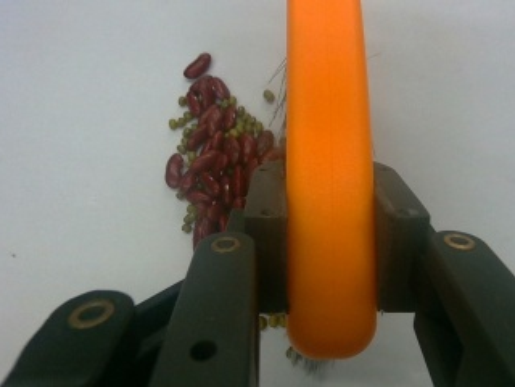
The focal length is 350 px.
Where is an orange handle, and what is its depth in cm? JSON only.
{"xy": [330, 184], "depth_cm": 8.9}
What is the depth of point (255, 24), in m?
0.191
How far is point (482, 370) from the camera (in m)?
0.052
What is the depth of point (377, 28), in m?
0.182
